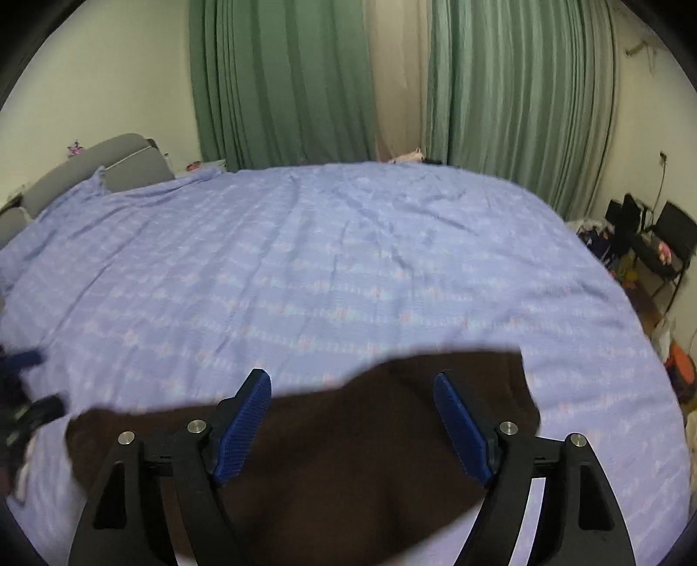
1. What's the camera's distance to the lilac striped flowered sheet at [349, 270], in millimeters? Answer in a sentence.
In this image, the depth of the lilac striped flowered sheet at [349, 270] is roughly 440 mm.
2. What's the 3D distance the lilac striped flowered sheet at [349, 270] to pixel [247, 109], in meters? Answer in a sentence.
The vector from the lilac striped flowered sheet at [349, 270] to pixel [247, 109] has a length of 1.812 m.
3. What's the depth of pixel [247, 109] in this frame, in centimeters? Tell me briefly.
The camera sees pixel [247, 109] at a depth of 145.8 cm.
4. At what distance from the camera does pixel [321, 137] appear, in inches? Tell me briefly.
The distance between the lens and pixel [321, 137] is 64.4 in.
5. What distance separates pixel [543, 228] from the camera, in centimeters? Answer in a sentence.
The estimated depth of pixel [543, 228] from the camera is 63.8 cm.
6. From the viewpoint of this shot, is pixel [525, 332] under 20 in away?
Yes
